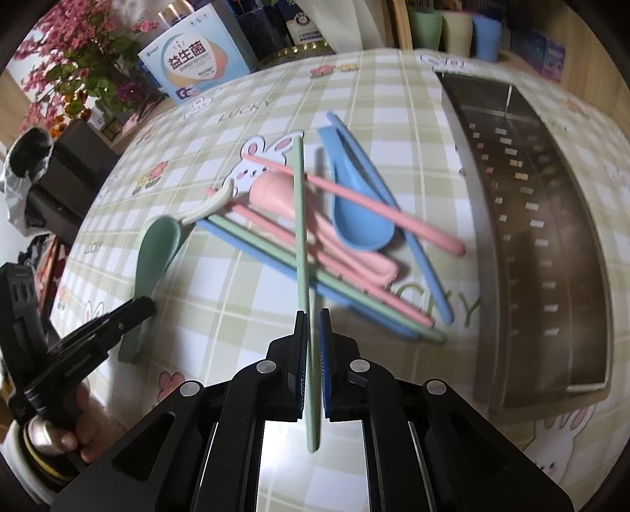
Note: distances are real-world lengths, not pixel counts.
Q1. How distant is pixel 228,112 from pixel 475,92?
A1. Around 33.9 centimetres.

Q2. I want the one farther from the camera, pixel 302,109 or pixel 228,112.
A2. Pixel 228,112.

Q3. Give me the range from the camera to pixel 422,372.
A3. Around 11.4 centimetres.

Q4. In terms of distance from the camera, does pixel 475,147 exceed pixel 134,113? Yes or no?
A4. No.

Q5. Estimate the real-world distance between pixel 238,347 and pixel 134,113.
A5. Around 113.6 centimetres.

